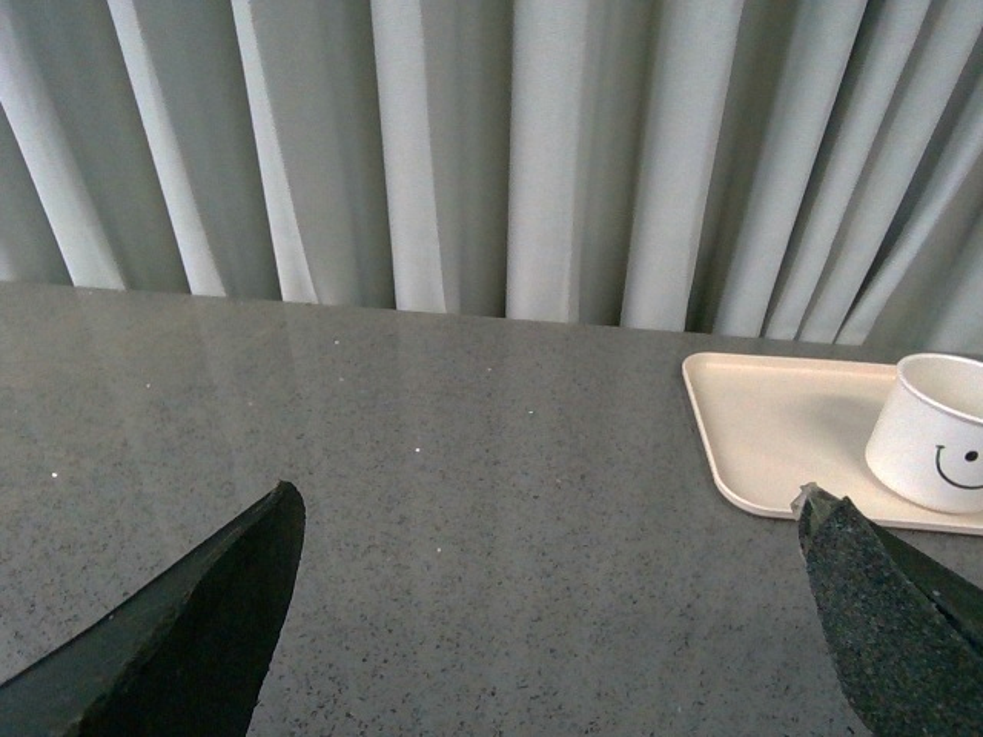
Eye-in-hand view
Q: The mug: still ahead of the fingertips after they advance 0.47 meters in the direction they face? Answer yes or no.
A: no
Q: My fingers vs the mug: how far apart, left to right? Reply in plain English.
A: For the mug: 0.286 meters right.
